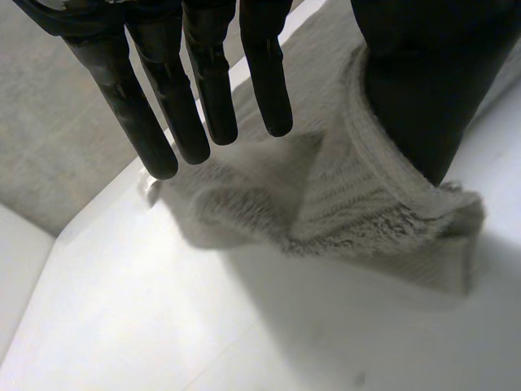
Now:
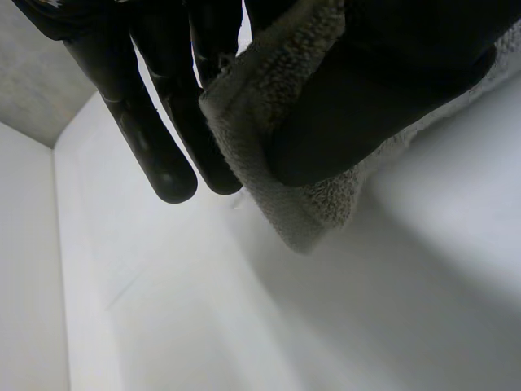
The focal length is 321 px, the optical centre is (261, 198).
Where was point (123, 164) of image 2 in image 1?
[101, 275]
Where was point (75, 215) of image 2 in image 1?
[27, 341]
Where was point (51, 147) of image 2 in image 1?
[55, 236]
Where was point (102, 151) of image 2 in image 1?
[91, 249]
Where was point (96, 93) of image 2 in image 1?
[115, 179]
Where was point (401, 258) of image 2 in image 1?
out of view
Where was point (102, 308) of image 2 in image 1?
out of view
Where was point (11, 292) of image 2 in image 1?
out of view
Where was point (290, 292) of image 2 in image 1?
out of view
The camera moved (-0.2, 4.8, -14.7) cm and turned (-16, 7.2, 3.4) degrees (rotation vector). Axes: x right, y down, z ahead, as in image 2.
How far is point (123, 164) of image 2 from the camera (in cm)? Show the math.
Match in image 1: (101, 275)
Lens distortion: small
Without the rotation = (101, 275) rotated by (16, -7.2, -3.4) degrees = (56, 197)
Shift in x = 56 - 123 = -67 px
Pixels from centre = 56 - 261 = -205 px
Depth = (focal length · move right - pixels from centre · move ahead) / shift = (321 · (-0.2) - (-205) · (-14.7)) / (-67) = (-64.2 - 3013.5) / (-67) = -3077.7 / (-67) = 45.9 cm
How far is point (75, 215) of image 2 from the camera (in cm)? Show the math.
Match in image 1: (27, 341)
Lens distortion: small
Without the rotation = (27, 341) rotated by (16, -7.2, -3.4) degrees = (-9, 266)
Shift in x = -9 - 75 = -84 px
Pixels from centre = -9 - 261 = -270 px
Depth = (focal length · move right - pixels from centre · move ahead) / shift = (321 · (-0.2) - (-270) · (-14.7)) / (-84) = (-64.2 - 3969) / (-84) = -4033.2 / (-84) = 48.0 cm
